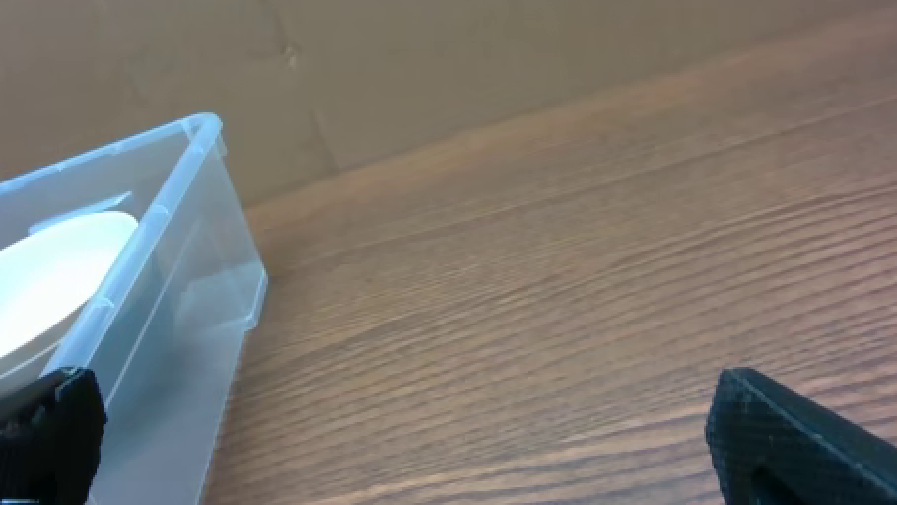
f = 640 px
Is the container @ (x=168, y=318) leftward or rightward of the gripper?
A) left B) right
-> A) left
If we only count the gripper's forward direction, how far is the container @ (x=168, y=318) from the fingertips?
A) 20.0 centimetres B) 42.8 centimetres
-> A) 20.0 centimetres
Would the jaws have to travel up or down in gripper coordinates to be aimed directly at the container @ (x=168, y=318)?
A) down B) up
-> A) down
